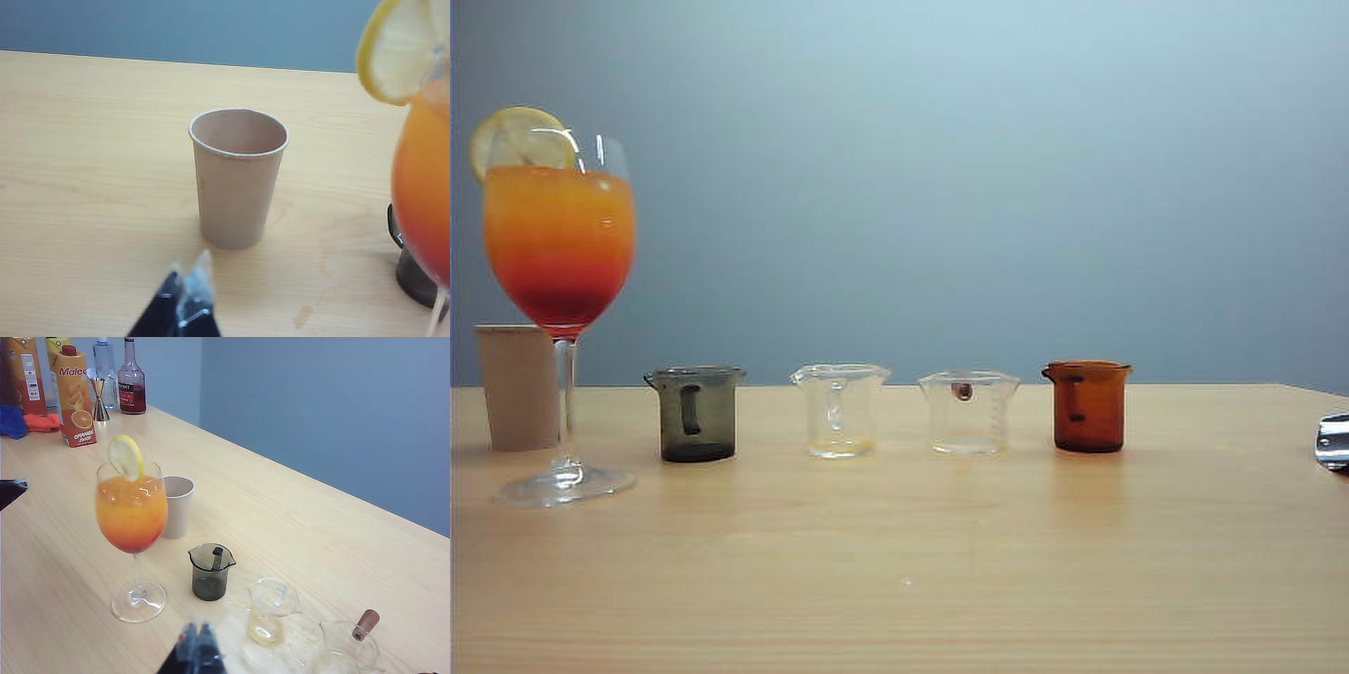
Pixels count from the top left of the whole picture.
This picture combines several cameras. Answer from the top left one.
**Question:** fingertips—the slice at (434, 31) distance?
**Answer:** 12.3 cm

